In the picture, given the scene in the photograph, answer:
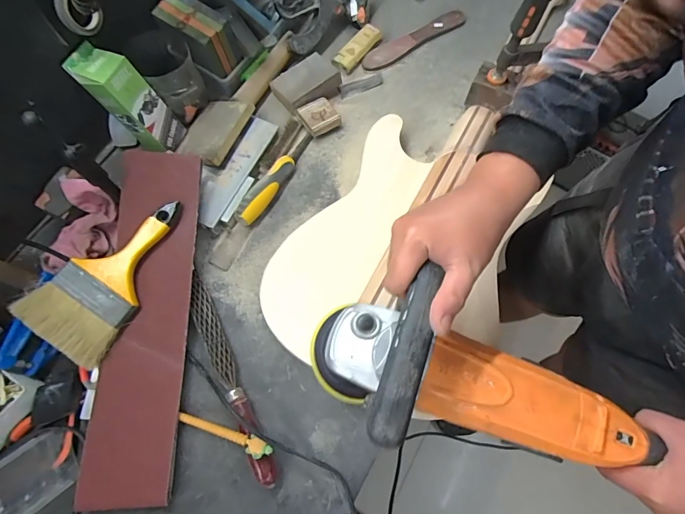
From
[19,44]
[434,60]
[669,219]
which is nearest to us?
[669,219]

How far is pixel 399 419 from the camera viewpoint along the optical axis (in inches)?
11.38

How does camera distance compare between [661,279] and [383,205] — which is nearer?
[661,279]

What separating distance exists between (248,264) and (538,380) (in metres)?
0.397

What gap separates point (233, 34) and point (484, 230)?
0.503 metres

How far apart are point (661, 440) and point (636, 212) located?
21.0 cm

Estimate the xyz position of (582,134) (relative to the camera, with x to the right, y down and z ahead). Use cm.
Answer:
(21.5, -11.0, 34.8)

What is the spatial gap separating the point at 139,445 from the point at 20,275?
0.250m

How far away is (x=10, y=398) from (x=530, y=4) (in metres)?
0.795

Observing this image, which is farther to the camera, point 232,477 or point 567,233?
point 567,233

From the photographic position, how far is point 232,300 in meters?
0.552

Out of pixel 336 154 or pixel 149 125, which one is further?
pixel 336 154

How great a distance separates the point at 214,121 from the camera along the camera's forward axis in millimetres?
616

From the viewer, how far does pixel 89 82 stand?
19.79 inches

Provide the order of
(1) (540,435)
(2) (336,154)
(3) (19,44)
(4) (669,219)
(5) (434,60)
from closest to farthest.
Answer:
(4) (669,219)
(1) (540,435)
(3) (19,44)
(2) (336,154)
(5) (434,60)

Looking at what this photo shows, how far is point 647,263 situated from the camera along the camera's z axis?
0.351m

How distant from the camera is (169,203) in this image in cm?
50.7

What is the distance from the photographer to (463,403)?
35.9 cm

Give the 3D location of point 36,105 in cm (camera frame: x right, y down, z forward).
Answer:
(-38.2, -18.9, 48.4)

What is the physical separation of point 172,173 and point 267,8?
349mm

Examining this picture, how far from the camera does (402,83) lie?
2.271 ft

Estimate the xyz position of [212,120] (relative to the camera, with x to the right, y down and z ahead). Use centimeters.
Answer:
(-20.8, -21.8, 62.0)

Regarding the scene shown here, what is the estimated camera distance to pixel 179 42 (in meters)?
0.587
